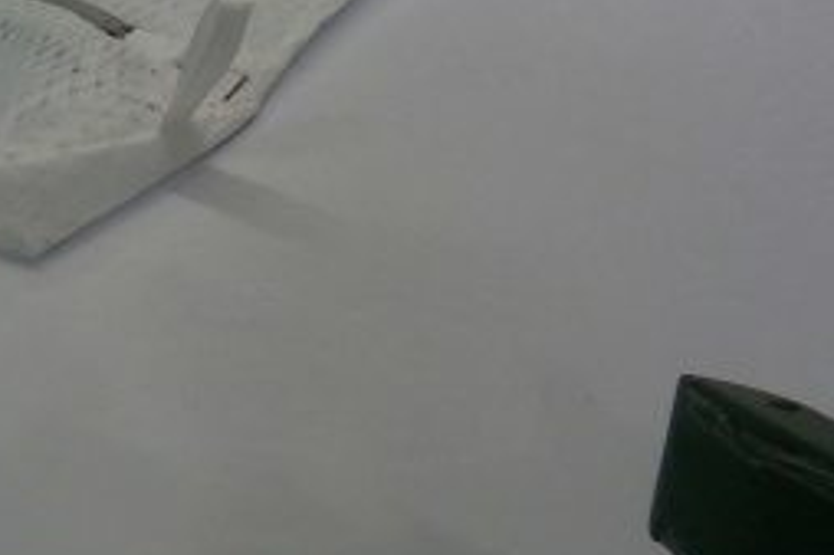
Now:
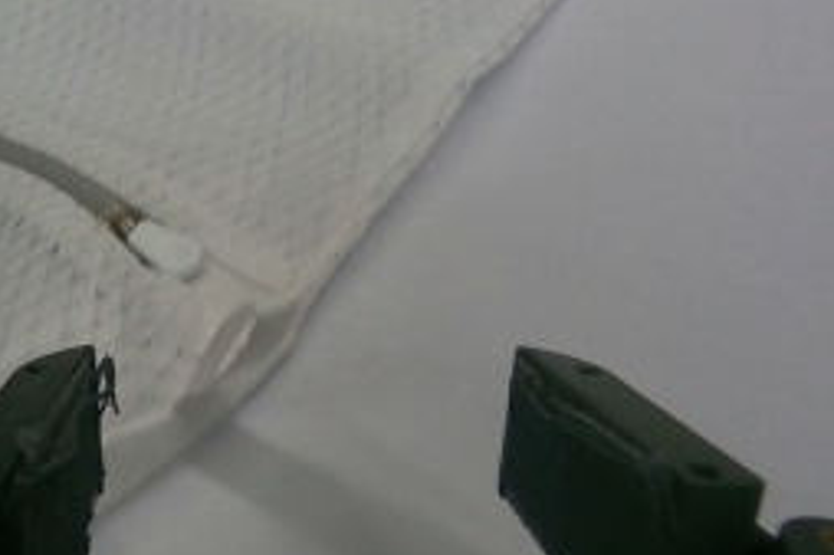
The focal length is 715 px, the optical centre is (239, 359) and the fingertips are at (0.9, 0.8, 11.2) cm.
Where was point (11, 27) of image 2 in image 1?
out of view
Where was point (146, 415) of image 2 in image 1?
[132, 136]
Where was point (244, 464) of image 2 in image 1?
[225, 193]
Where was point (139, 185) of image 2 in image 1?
[133, 8]
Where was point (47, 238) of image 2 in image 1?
[56, 45]
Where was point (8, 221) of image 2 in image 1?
[24, 37]
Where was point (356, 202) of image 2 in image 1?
[310, 11]
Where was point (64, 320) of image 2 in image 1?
[70, 96]
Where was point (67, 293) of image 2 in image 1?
[71, 79]
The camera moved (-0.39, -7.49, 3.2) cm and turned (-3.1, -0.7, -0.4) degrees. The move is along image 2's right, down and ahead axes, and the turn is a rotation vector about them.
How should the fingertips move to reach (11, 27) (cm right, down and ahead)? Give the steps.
In image 1: out of view, so can't triangulate
Estimated depth ≈ 20.7 cm
Right of the camera = (x - centre x) · depth / focal length = (11 - 239) · 20.7 / 715 = -6.6 cm
Down from the camera = (y - centre y) · depth / focal length = (27 - 359) · 20.7 / 715 = -9.6 cm
Offset = (right, down, depth) - fingertips = (-6.6, -9.6, 20.7) - (0.9, 0.8, 11.2) = (-7.5, -10.4, 9.5) cm
Would closing now pinch that exact spot? no
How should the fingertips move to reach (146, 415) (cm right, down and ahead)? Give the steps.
In image 1: (132, 136)
Lens distortion: small
Without the rotation = (132, 136) rotated by (3.1, 0.7, 0.4) degrees = (141, 92)
Parallax in y = 92 - 415 = -323 px
Pixels from centre = 92 - 359 = -267 px
Depth = (focal length · move down - pixels from centre · move ahead) / parallax = (715 · (-7.49) - (-267) · 3.2) / (-323) = (-5355.35 - (-854.4)) / (-323) = -4500.95 / (-323) = 13.9 cm
Right of the camera = (x - centre x) · depth / focal length = (146 - 239) · 13.9 / 715 = -1.8 cm
Down from the camera = (y - centre y) · depth / focal length = (415 - 359) · 13.9 / 715 = 1.1 cm
Offset = (right, down, depth) - fingertips = (-1.8, 1.1, 13.9) - (0.9, 0.8, 11.2) = (-2.7, 0.3, 2.7) cm
Would closing now pinch that exact spot? no
